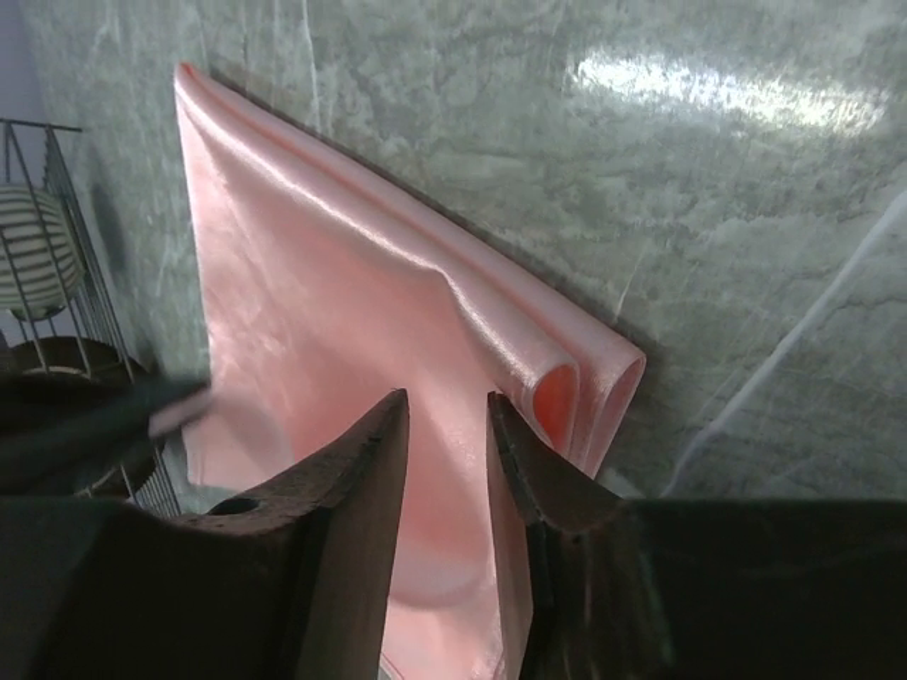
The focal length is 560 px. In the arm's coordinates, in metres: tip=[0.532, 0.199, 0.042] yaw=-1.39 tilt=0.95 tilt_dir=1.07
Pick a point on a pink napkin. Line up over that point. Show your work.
Pink napkin: pixel (345, 293)
Going straight down, the gripper lands at: (481, 391)
Offset right in the picture ≈ -0.071 m
Offset up in the picture ≈ 0.014 m
Picture right, in the arm's axes = (cos(yaw), sin(yaw)) = (cos(-1.39), sin(-1.39)) = (0.180, -0.984)
Picture up, in the arm's axes = (-sin(yaw), cos(yaw)) = (0.984, 0.180)
Move = offset right × picture right + offset up × picture up = -0.071 × (0.180, -0.984) + 0.014 × (0.984, 0.180) = (0.001, 0.072) m
Target = tip + move = (0.532, 0.199) + (0.001, 0.072) = (0.533, 0.271) m
Length of the move = √(0.001² + 0.072²) = 0.072 m
Lined up before the move (within 0.02 m)? 0.072 ≥ 0.02, so no
